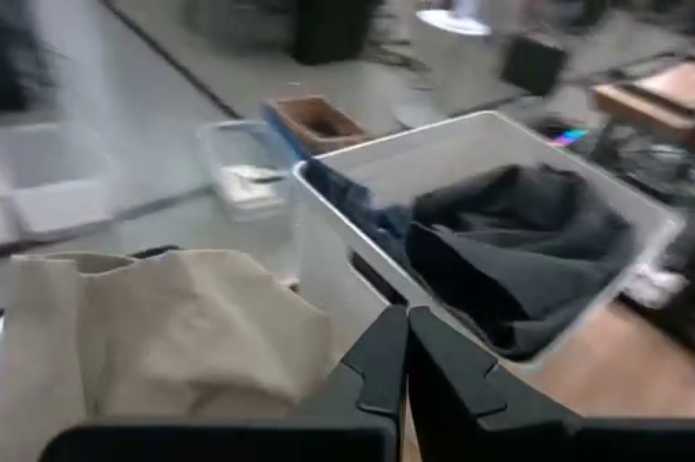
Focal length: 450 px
In the pointing direction, the distance still to close between the jaws and the grey garment at 518,212 is 37.7 centimetres.
To reach the grey garment at 518,212, the hand has to go right.
